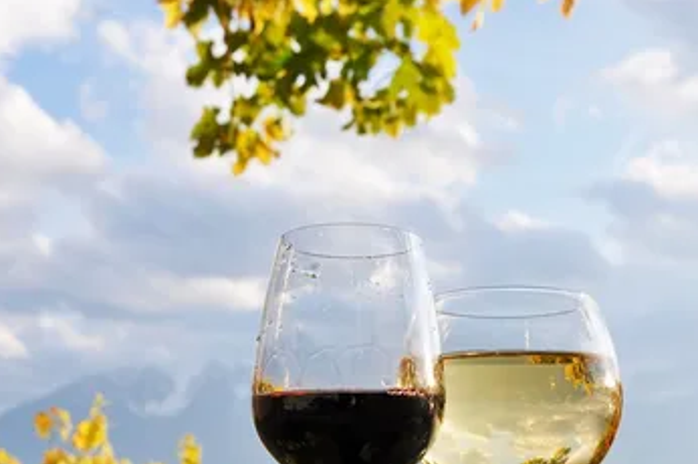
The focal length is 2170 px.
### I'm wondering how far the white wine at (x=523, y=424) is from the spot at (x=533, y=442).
0.9 centimetres.

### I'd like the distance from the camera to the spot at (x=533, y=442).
89.2 centimetres.

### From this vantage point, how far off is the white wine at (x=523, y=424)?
88.9 centimetres.

